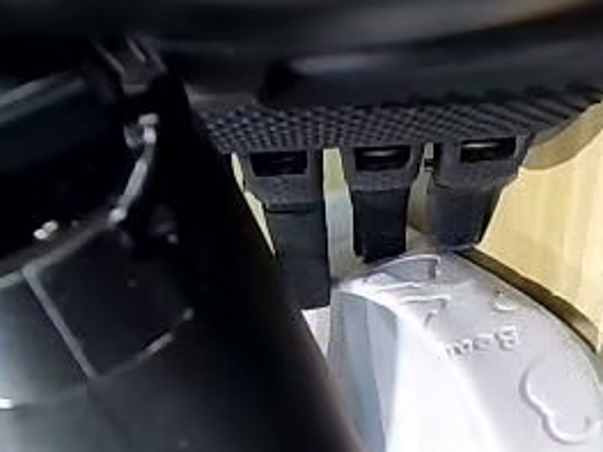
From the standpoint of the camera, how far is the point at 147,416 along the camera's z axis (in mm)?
61

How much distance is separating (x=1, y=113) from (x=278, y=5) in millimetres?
24

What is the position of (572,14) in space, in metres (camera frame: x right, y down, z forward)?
(0.020, -0.015, 0.053)

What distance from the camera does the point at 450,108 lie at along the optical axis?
70 mm

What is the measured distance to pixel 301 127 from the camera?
73mm

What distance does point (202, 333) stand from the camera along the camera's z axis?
2.46 inches

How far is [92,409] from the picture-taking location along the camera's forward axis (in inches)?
2.35

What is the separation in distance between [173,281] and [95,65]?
0.060 ft

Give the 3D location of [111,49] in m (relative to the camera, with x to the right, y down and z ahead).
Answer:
(-0.015, -0.013, 0.056)

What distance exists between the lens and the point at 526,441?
134mm

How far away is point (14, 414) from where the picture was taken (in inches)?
2.34

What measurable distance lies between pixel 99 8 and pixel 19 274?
21 mm

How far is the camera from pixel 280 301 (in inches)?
2.86

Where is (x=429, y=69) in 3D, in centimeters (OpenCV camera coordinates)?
(1.1, -1.3, 5.9)

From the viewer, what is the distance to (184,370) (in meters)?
0.06
